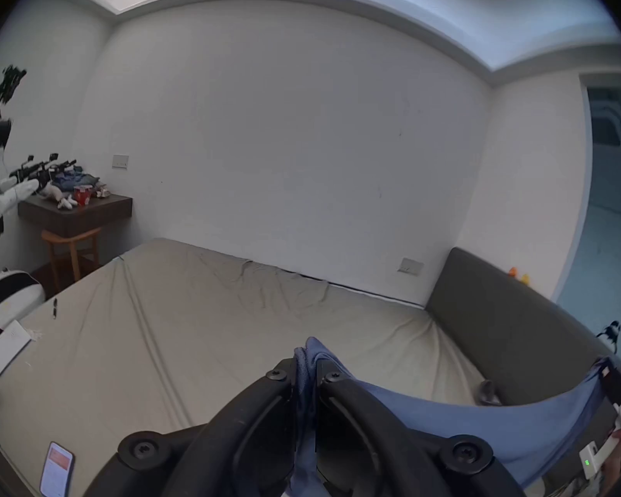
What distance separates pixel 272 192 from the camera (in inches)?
50.03

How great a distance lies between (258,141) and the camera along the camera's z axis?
3.870 ft

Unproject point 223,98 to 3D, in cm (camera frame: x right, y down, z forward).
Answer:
(-52.0, -92.6, 108.5)

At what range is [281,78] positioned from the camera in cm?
106.8

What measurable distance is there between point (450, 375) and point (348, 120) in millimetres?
1450

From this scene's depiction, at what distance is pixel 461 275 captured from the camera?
1.188 m

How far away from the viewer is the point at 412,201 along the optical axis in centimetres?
130.3

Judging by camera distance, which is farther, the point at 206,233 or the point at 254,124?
the point at 206,233

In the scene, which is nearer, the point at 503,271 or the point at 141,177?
the point at 503,271

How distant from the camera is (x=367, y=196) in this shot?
129.2 cm

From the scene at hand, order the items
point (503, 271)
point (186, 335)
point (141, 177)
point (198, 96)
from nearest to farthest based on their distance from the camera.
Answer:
point (186, 335), point (503, 271), point (198, 96), point (141, 177)

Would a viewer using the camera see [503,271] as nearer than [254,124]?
Yes

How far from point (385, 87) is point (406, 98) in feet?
0.489

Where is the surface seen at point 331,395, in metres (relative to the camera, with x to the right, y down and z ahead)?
(0.008, 0.057, 0.072)

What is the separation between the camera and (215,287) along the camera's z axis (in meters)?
0.978

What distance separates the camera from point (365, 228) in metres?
1.347

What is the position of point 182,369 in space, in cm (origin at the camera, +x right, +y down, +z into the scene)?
(-37.6, 34.6, 50.3)

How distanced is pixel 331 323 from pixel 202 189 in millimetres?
1087

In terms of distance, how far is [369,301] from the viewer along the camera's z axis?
131.1 cm

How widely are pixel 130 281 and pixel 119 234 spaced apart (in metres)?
0.873

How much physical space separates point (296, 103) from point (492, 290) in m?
1.503

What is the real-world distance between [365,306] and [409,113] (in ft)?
4.073

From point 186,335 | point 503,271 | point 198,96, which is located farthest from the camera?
point 198,96
